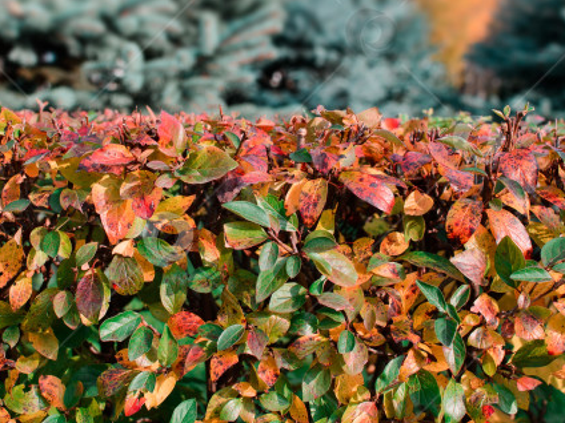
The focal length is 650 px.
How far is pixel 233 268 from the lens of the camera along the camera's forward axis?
144 cm

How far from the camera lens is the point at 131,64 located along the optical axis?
4.52 metres

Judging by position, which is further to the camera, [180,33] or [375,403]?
[180,33]

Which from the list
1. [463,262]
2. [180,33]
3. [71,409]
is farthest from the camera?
[180,33]

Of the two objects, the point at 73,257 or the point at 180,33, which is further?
the point at 180,33

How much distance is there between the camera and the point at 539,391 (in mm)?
1662

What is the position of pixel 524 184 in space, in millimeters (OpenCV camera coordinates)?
(466, -55, 1289)

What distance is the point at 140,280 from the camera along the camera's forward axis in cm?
135

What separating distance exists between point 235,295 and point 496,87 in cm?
768

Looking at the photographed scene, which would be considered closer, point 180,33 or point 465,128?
point 465,128

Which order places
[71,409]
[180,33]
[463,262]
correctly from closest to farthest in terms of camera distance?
[463,262] < [71,409] < [180,33]

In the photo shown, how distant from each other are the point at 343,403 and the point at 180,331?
37cm

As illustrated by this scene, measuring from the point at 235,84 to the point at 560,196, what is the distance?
13.1ft

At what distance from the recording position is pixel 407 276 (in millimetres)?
1395

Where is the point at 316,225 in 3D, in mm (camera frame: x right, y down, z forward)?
(71, 28, 1410)

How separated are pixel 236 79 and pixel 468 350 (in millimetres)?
3775

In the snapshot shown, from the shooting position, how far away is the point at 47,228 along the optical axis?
4.67 ft

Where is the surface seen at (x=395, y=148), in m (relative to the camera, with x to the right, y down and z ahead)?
(0.25, -0.14, 1.46)

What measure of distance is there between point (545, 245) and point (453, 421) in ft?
1.29

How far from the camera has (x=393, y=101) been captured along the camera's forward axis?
5943 mm

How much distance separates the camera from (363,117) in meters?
1.48

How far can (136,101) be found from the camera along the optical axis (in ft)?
15.8

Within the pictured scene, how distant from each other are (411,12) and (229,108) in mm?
2555
